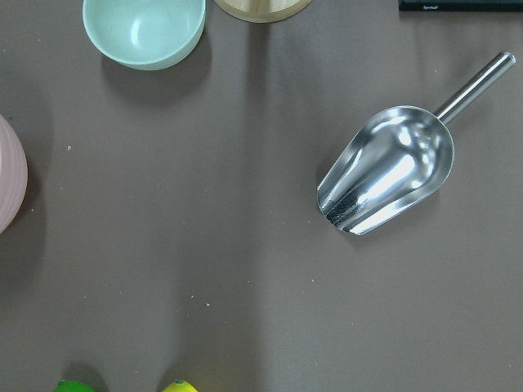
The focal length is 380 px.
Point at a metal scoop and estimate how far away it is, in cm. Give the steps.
Position in the image: (388, 180)
Opposite edges: (400, 106), (445, 179)
Apparent size = √((445 - 400)² + (179 - 106)²) = 86 px
Real size ≈ 8.7 cm
Distance = focal length · real size / apparent size = 380 · 8.7 / 86 = 38.4 cm
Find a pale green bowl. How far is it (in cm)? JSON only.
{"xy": [143, 29], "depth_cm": 44.9}
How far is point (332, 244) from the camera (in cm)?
41.4
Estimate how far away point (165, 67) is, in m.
0.426
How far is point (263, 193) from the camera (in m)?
0.426
